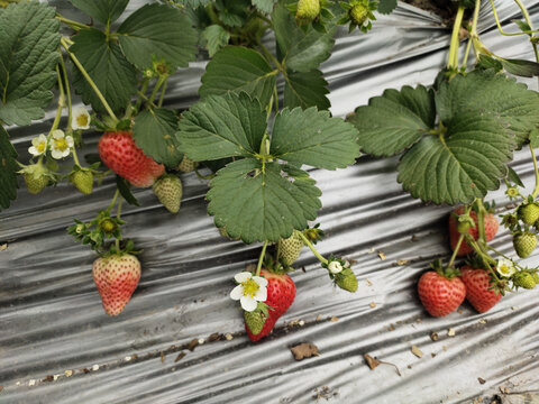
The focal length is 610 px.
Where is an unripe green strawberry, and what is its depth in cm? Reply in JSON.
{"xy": [168, 192], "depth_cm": 40.0}
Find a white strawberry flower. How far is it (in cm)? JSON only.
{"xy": [249, 291], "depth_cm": 35.9}
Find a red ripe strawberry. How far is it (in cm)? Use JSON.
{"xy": [275, 301], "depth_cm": 39.2}
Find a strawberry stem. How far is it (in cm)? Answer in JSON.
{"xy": [89, 80], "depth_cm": 34.8}
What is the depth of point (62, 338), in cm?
42.3
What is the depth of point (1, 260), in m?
0.42
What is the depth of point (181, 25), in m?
0.36
